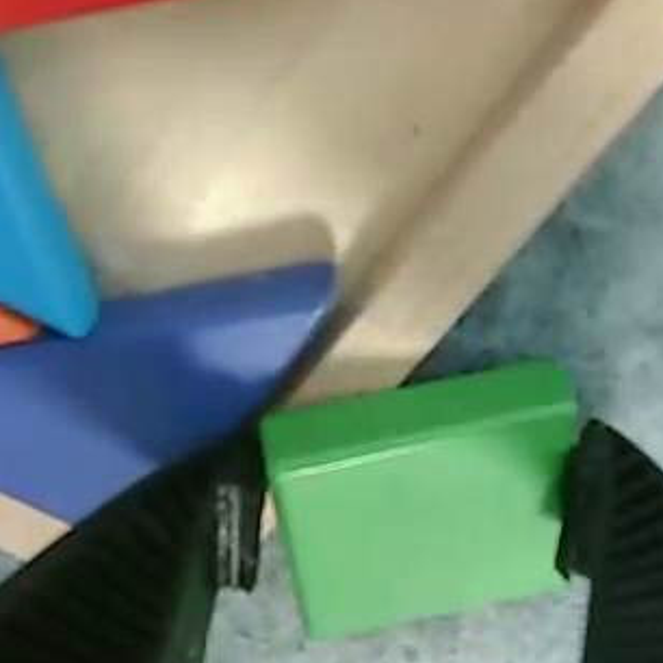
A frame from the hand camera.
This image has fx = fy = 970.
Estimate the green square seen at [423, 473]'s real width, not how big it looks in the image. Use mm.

32 mm

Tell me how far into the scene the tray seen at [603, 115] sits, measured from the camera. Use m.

0.09 m

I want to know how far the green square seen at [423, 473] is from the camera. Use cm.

11 cm

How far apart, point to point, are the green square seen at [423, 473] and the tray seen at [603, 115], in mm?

43 mm

